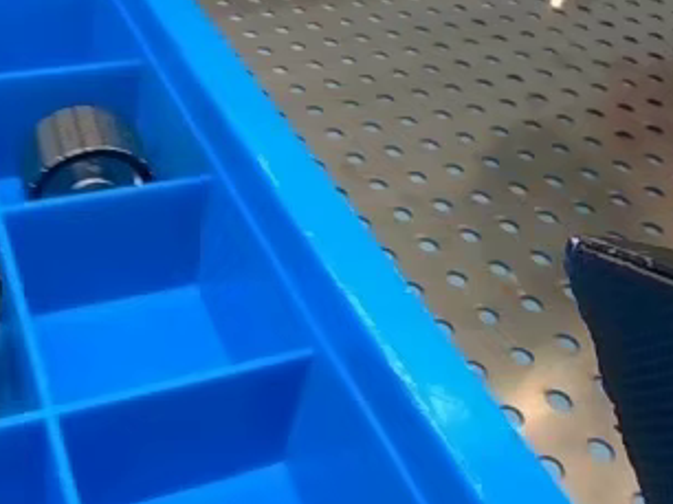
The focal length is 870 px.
Could you estimate how far the point at <258, 260> is from the camera, in m? Answer in a sentence.
=> The camera's distance to the point at <258, 260> comes out to 0.189 m.
Could you estimate how far the point at <537, 137> is from the camera, in m? Answer in a sentence.
=> The camera's distance to the point at <537, 137> comes out to 0.343 m.
Could you estimate how far the point at <174, 307> is from the camera, in m? Answer in a sentence.
=> The camera's distance to the point at <174, 307> comes out to 0.223 m.
